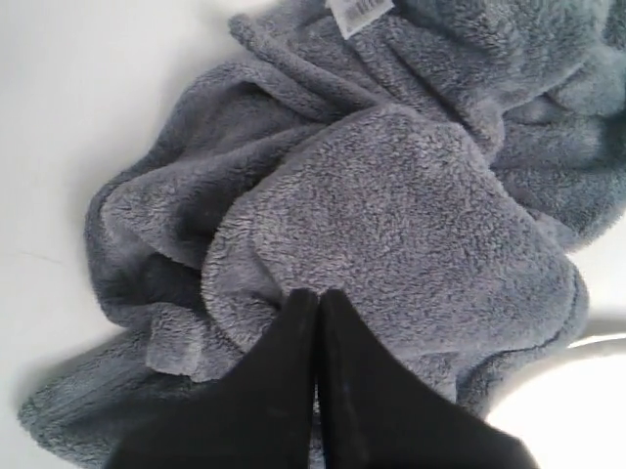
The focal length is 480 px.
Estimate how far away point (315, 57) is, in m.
0.270
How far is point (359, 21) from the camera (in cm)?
26.2
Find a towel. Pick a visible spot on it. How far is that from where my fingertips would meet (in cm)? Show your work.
Where the fingertips would meet: pixel (318, 350), depth ≈ 12.0 cm
Towel: pixel (391, 216), depth ≈ 20.6 cm
Ahead = object depth − fingertip depth = 20.6 − 12.0 = 8.6 cm
Right of the fingertips ≈ 3.2 cm
Down from the fingertips ≈ -3.3 cm
Straight-line distance = √(ahead² + right² + down²) = √(8.6² + 3.2² + (-3.3)²) = 9.8 cm
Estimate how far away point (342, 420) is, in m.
0.064
